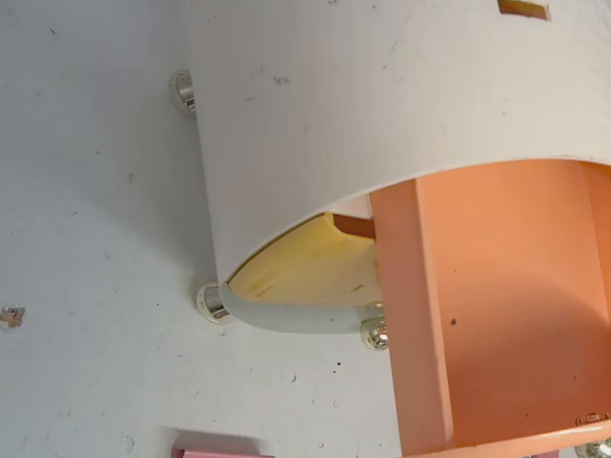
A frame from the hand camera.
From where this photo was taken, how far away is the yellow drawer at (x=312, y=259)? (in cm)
23.8 centimetres.
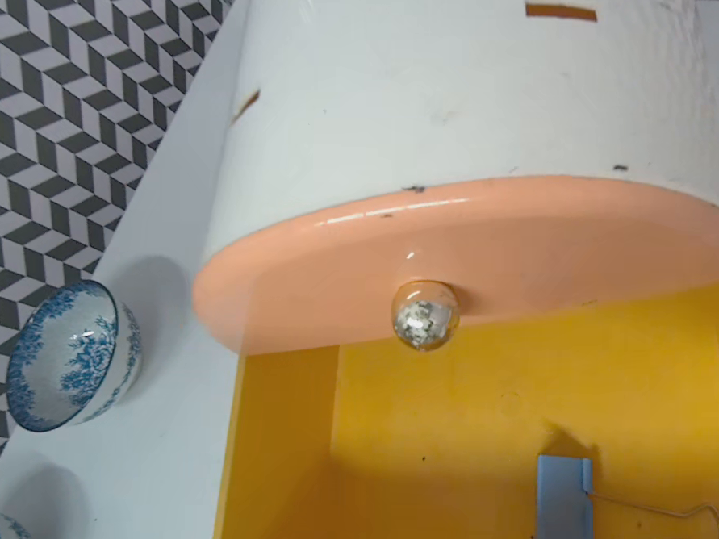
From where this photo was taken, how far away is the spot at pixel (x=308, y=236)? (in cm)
15.8 centimetres.
